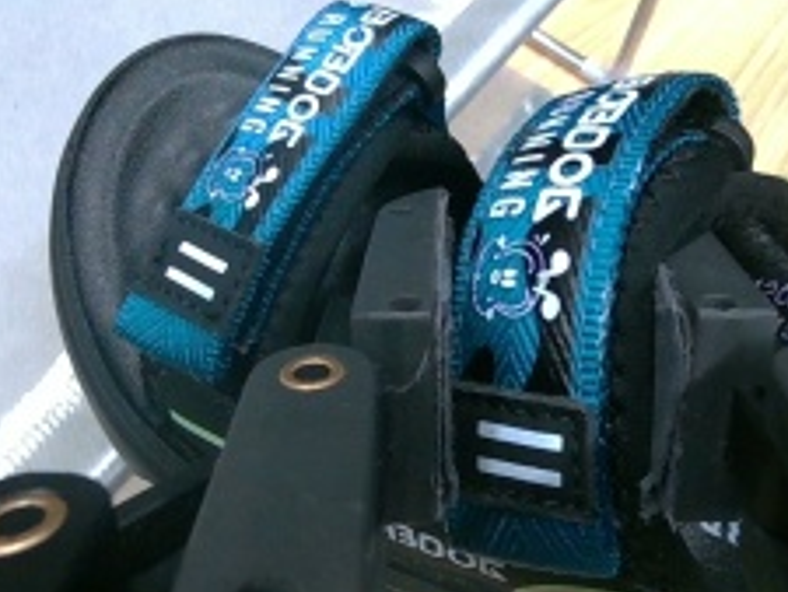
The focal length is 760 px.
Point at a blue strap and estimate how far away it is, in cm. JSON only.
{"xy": [323, 106], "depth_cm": 11.3}
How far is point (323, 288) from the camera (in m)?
0.114
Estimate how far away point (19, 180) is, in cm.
20.9
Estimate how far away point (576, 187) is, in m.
0.096
